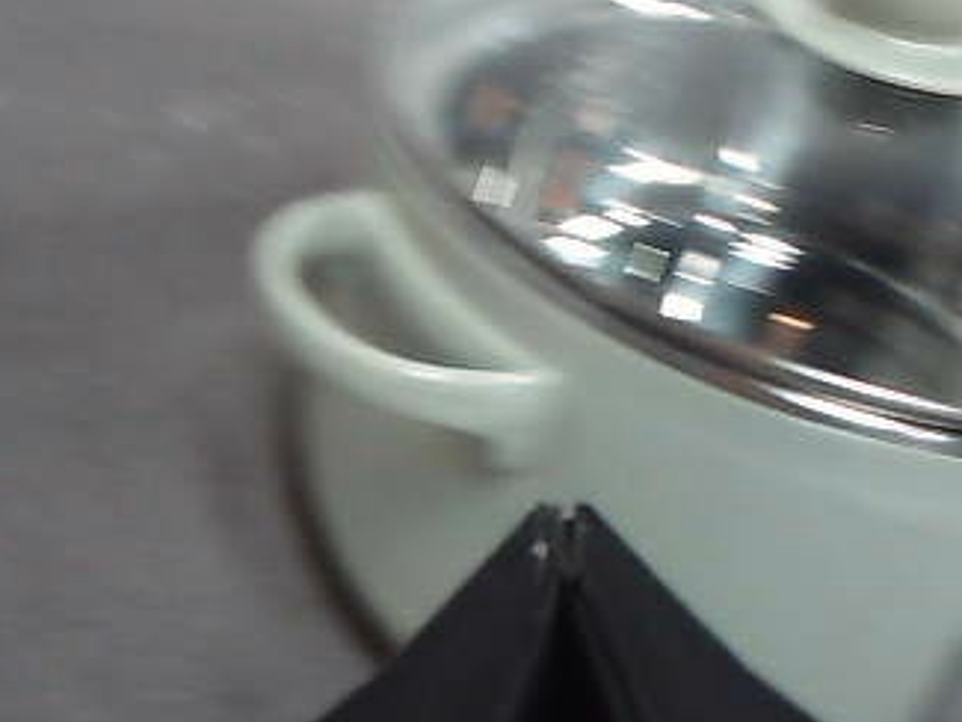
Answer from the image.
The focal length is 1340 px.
the pot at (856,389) lateral side relative to the gripper ... right
